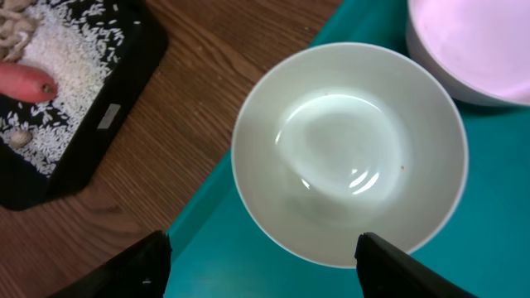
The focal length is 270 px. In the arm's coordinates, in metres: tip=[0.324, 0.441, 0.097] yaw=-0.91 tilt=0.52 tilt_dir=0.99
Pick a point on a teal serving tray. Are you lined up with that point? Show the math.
Teal serving tray: at (230, 263)
Where the gripper would land: (283, 213)
Offset right in the picture ≈ -0.042 m
Offset up in the picture ≈ -0.044 m
Picture right, in the arm's axes = (cos(yaw), sin(yaw)) = (cos(-0.91), sin(-0.91)) = (0.614, -0.790)
Picture up, in the arm's axes = (-sin(yaw), cos(yaw)) = (0.790, 0.614)
Move = offset right × picture right + offset up × picture up = -0.042 × (0.614, -0.790) + (-0.044) × (0.790, 0.614) = (-0.061, 0.006) m
New position = tip + move = (0.324, 0.441) + (-0.061, 0.006) = (0.263, 0.447) m
Distance to move = √((-0.061)² + 0.006²) = 0.061 m
Lined up (within 0.02 m)? 0.061 ≥ 0.02, so no
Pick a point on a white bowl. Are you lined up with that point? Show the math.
White bowl: at (350, 144)
Where the gripper would land: (283, 213)
Offset right in the picture ≈ 0.042 m
Offset up in the picture ≈ 0.042 m
Picture right, in the arm's axes = (cos(yaw), sin(yaw)) = (cos(-0.91), sin(-0.91)) = (0.614, -0.790)
Picture up, in the arm's axes = (-sin(yaw), cos(yaw)) = (0.790, 0.614)
Move = offset right × picture right + offset up × picture up = 0.042 × (0.614, -0.790) + 0.042 × (0.790, 0.614) = (0.059, -0.007) m
New position = tip + move = (0.324, 0.441) + (0.059, -0.007) = (0.383, 0.434) m
Distance to move = √(0.059² + (-0.007)²) = 0.059 m
Lined up (within 0.02 m)? 0.059 ≥ 0.02, so no
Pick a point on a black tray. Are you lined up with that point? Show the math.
Black tray: at (30, 189)
Where the gripper would land: (283, 213)
Offset right in the picture ≈ -0.225 m
Offset up in the picture ≈ 0.006 m
Picture right, in the arm's axes = (cos(yaw), sin(yaw)) = (cos(-0.91), sin(-0.91)) = (0.614, -0.790)
Picture up, in the arm's axes = (-sin(yaw), cos(yaw)) = (0.790, 0.614)
Move = offset right × picture right + offset up × picture up = -0.225 × (0.614, -0.790) + 0.006 × (0.790, 0.614) = (-0.133, 0.181) m
New position = tip + move = (0.324, 0.441) + (-0.133, 0.181) = (0.191, 0.622) m
Distance to move = √((-0.133)² + 0.181²) = 0.225 m
Lined up (within 0.02 m)? 0.225 ≥ 0.02, so no
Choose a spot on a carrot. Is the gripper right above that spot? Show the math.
Carrot: at (28, 85)
Where the gripper would land: (283, 213)
Offset right in the picture ≈ -0.220 m
Offset up in the picture ≈ 0.095 m
Picture right, in the arm's axes = (cos(yaw), sin(yaw)) = (cos(-0.91), sin(-0.91)) = (0.614, -0.790)
Picture up, in the arm's axes = (-sin(yaw), cos(yaw)) = (0.790, 0.614)
Move = offset right × picture right + offset up × picture up = -0.220 × (0.614, -0.790) + 0.095 × (0.790, 0.614) = (-0.060, 0.232) m
New position = tip + move = (0.324, 0.441) + (-0.060, 0.232) = (0.264, 0.673) m
Distance to move = √((-0.060)² + 0.232²) = 0.240 m
Lined up (within 0.02 m)? 0.240 ≥ 0.02, so no
